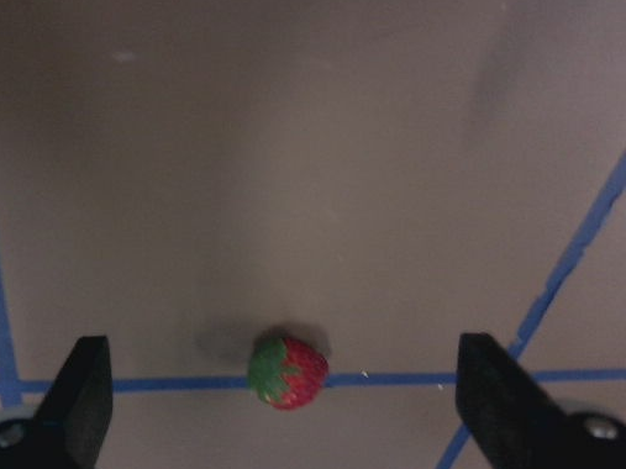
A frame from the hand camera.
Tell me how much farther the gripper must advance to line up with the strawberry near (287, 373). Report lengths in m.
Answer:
0.072 meters
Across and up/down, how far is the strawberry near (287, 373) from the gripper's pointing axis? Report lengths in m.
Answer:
right by 0.006 meters; down by 0.045 meters
